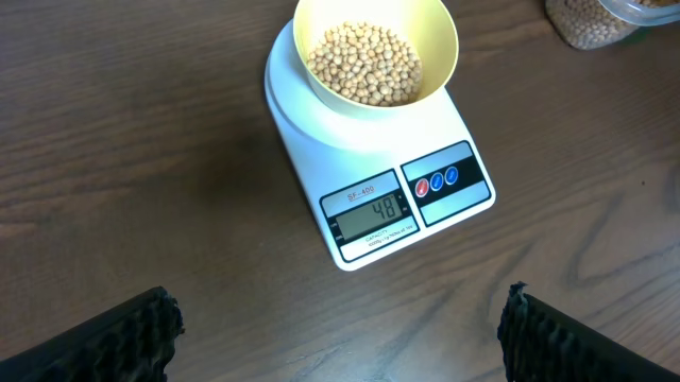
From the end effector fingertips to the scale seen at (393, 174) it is 19.6 cm.
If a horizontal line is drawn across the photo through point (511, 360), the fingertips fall above it.
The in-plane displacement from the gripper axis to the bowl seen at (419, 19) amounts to 6.1 cm right and 7.5 cm up.
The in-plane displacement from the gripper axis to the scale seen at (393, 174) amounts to 4.1 cm right and 3.9 cm down.
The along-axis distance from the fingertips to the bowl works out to 23.5 cm.
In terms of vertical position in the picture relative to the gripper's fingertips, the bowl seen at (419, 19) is further up.
